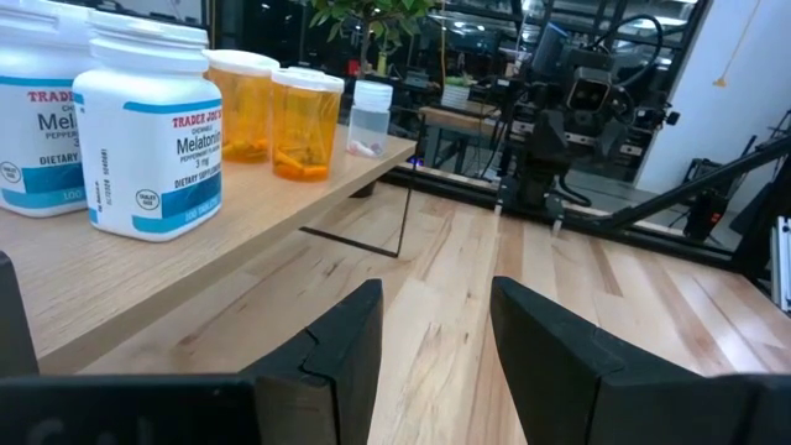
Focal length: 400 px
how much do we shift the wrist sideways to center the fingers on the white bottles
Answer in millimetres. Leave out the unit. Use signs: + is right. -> -102
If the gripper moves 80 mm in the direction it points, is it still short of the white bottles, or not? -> Nope.
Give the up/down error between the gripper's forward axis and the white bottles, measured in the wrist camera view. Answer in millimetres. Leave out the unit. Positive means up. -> 37
